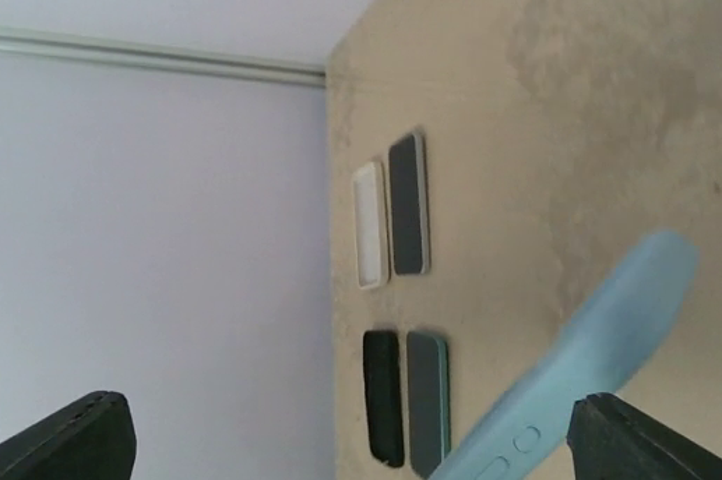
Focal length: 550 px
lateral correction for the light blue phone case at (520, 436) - right
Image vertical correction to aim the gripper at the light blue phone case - down
